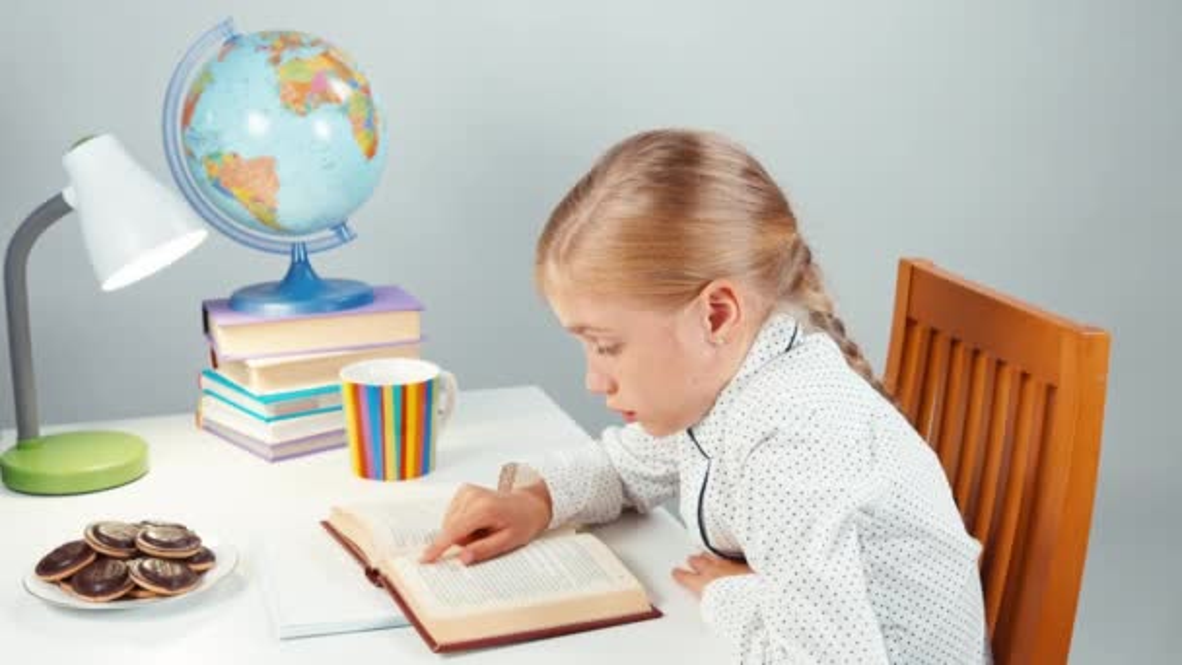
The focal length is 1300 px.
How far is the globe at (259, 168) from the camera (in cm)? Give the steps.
Endpoints: (272, 31), (272, 317)
Real span ≈ 29.6 cm
Span in pixels = 317 - 31 = 286 px
Depth = focal length · real span / span in pixels = 1300 · 29.6 / 286 = 134.5 cm
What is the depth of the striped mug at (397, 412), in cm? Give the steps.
Endpoints: (397, 357), (397, 481)
Real span ≈ 12.0 cm
Span in pixels = 481 - 357 = 124 px
Depth = focal length · real span / span in pixels = 1300 · 12.0 / 124 = 125.8 cm
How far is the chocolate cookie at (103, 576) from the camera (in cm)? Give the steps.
Endpoints: (62, 583), (134, 583)
Real span ≈ 5.3 cm
Span in pixels = 134 - 62 = 72 px
Depth = focal length · real span / span in pixels = 1300 · 5.3 / 72 = 95.7 cm
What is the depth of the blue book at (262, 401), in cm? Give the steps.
Endpoints: (200, 390), (341, 406)
Real span ≈ 14.6 cm
Span in pixels = √((341 - 200)² + (406 - 390)²) = 142 px
Depth = focal length · real span / span in pixels = 1300 · 14.6 / 142 = 133.7 cm
